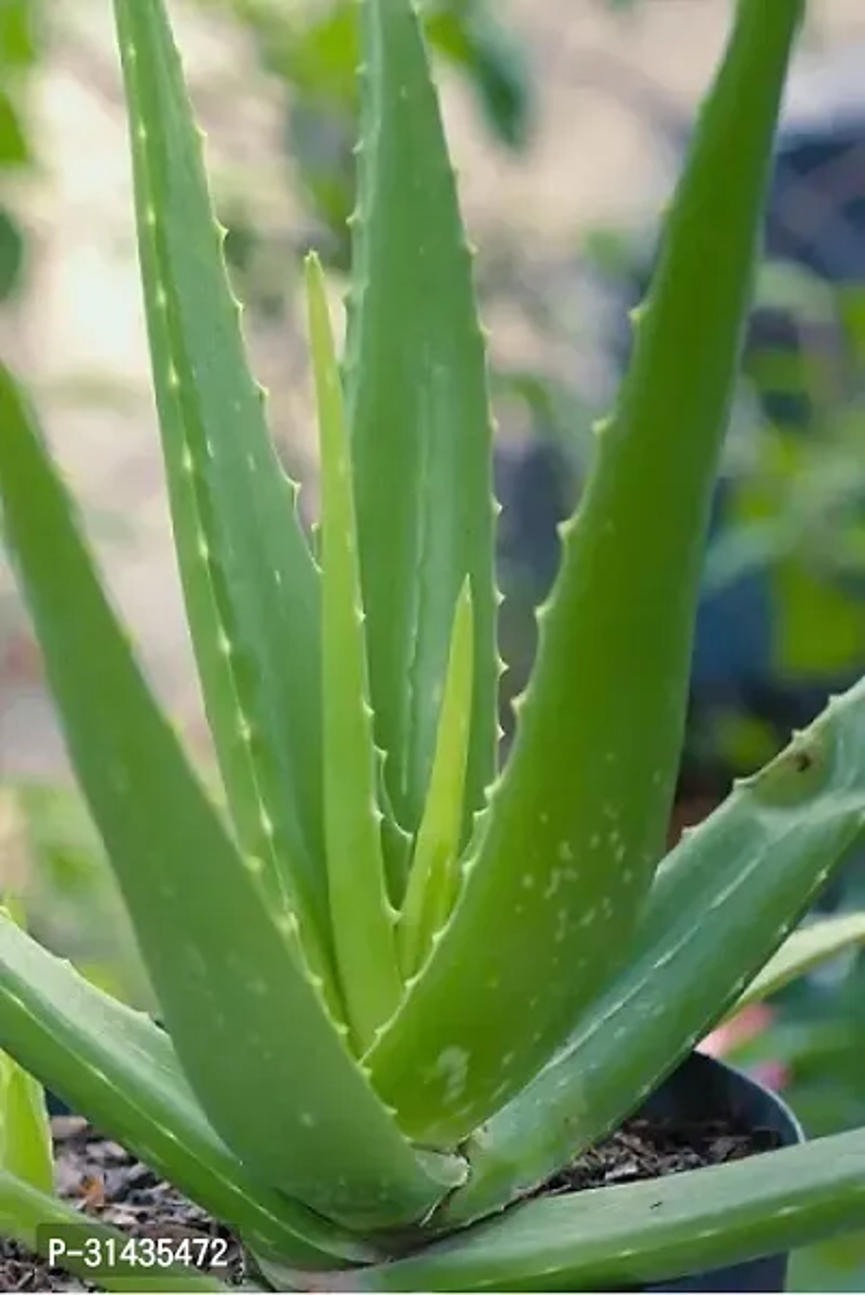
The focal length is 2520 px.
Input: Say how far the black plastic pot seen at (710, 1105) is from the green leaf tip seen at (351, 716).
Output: around 17.6 centimetres
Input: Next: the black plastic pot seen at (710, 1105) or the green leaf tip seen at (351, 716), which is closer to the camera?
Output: the green leaf tip
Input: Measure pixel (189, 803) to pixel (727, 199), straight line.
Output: around 15.0 centimetres
